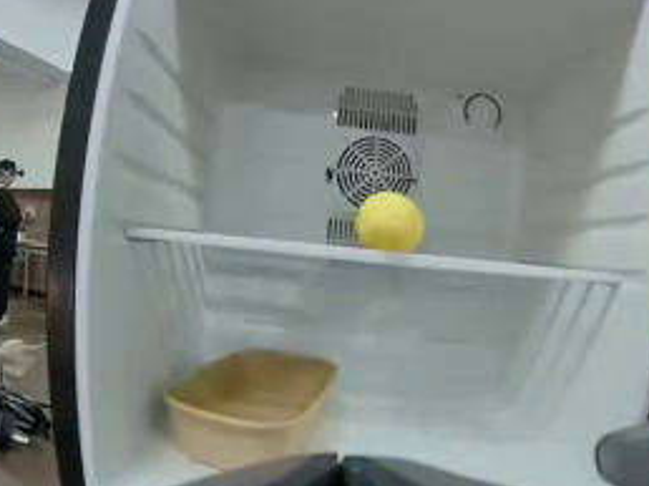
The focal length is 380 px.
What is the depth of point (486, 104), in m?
0.415
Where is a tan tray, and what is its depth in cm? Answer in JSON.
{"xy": [250, 401], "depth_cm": 37.6}
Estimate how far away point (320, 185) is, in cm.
40.9
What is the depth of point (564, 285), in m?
0.324
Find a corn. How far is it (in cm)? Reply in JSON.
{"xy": [393, 222], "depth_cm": 25.1}
